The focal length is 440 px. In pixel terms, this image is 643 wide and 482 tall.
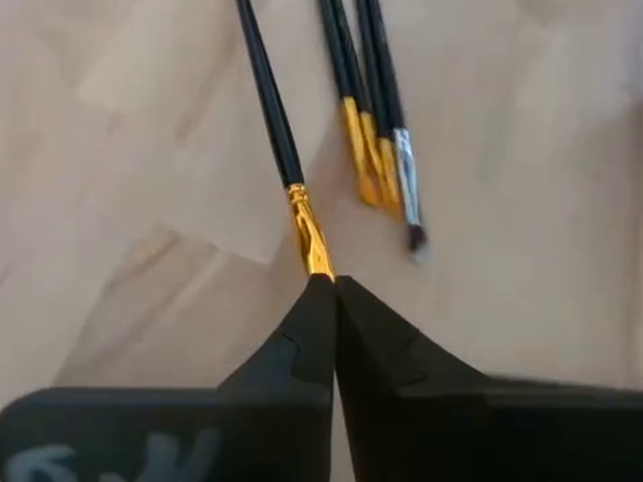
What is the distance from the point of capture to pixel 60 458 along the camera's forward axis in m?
0.033

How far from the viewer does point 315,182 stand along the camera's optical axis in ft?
0.526

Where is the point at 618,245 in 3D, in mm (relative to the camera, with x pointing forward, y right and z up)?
(179, 119, -2)

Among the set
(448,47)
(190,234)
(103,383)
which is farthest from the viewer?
(448,47)

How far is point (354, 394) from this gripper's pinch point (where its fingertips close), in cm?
3.0

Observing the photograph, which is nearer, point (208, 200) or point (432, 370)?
point (432, 370)

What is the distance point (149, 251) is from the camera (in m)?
0.138

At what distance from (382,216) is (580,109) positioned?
4.63 inches

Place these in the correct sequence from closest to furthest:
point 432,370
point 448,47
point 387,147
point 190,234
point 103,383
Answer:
point 432,370, point 103,383, point 190,234, point 387,147, point 448,47

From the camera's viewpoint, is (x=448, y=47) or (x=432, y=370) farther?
(x=448, y=47)

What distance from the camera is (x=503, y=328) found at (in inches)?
6.09

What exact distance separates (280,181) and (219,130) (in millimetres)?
31

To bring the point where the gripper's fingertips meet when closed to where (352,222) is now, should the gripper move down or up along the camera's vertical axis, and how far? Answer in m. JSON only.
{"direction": "up", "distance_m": 0.026}

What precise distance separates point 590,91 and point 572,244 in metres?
0.084

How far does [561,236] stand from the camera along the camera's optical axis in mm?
175

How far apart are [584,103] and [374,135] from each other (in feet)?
0.360

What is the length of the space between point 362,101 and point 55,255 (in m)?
0.124

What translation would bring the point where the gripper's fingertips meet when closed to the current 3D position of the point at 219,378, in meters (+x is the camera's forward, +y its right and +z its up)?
(0.019, -0.035, -0.022)

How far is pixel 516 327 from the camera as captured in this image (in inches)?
6.14

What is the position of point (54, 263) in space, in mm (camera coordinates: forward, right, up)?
(130, -83, -7)

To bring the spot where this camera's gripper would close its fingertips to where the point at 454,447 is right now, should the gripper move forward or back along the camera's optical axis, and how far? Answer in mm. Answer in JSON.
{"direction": "back", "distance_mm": 67}

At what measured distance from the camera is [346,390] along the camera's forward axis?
8.6cm

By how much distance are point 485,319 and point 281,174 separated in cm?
8.8

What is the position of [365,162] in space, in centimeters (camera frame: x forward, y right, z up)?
(16.3, 1.6, 2.9)

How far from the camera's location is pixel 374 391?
0.068 meters

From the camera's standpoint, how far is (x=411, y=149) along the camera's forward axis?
0.576 feet

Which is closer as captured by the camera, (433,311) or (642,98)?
(433,311)
